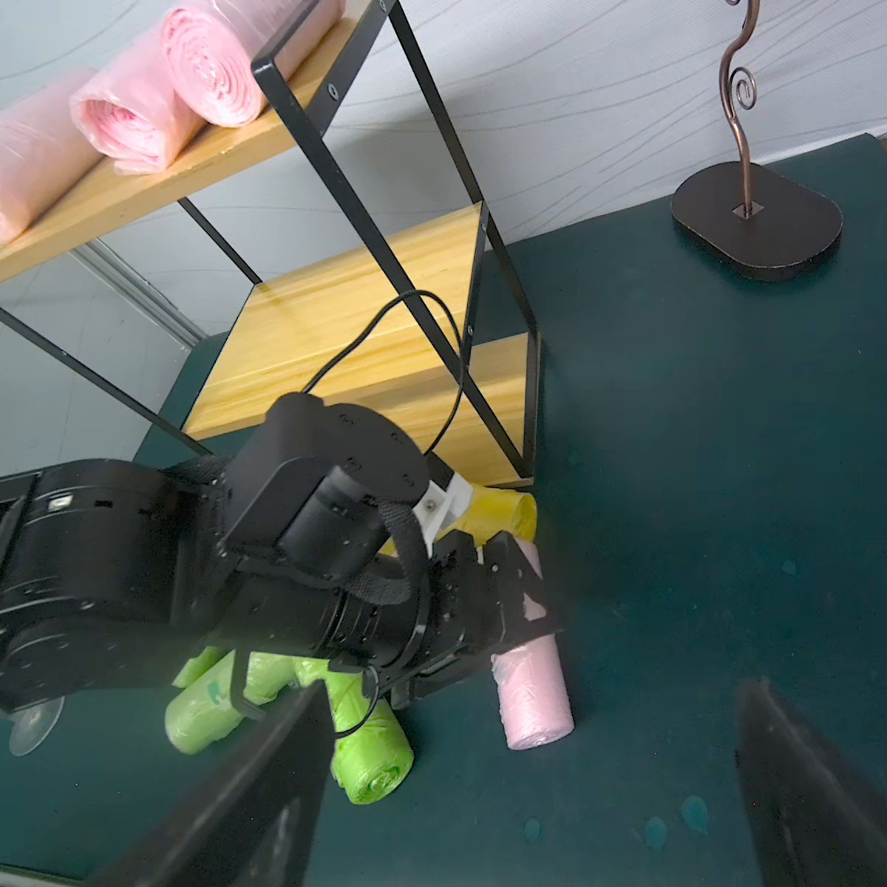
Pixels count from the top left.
Would choosing the light green roll at (372, 759) be an error if the request was for whichever of the light green roll at (372, 759) and the pink roll at (535, 712) is further right in the image?
a: yes
b: no
a
In the camera's view, which way would the light green roll at (372, 759) need to slide to line up with the pink roll at (535, 712): left or right?
a: left
b: right
b
